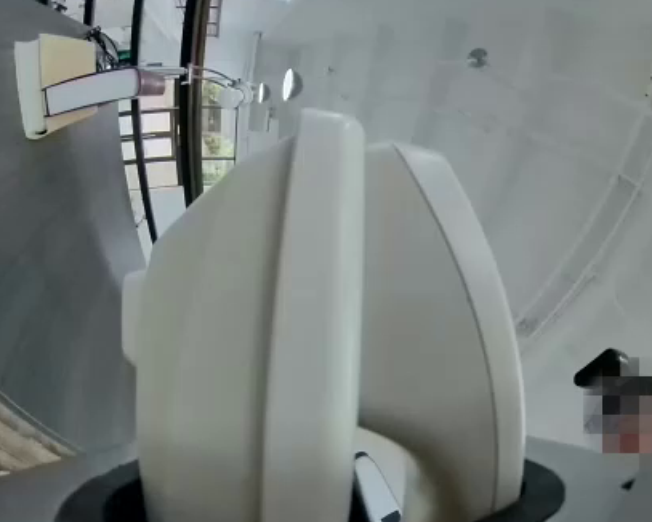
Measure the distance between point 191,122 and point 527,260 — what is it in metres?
2.820

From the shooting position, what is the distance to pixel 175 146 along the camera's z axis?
667.5 cm

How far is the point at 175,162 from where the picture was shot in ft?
22.326

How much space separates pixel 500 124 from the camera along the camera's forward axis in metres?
2.264

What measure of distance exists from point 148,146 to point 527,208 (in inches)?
349.37

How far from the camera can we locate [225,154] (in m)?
7.445

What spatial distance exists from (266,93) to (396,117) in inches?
158.35

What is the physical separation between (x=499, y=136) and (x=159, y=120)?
27.160ft

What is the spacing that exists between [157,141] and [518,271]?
8.969 meters

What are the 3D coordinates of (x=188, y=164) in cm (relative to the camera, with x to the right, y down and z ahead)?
(-53.4, -40.2, 88.0)

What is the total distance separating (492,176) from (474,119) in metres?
0.768

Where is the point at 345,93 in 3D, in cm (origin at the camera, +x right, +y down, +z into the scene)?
(39.8, -343.4, 464.6)

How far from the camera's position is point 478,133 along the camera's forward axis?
254.1 cm

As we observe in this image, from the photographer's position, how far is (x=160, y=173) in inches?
260.63

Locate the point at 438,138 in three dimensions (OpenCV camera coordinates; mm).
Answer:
(1501, -1709, 3095)

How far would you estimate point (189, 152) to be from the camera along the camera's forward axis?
861 mm

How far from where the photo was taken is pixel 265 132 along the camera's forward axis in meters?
6.481

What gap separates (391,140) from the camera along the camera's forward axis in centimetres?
388.0
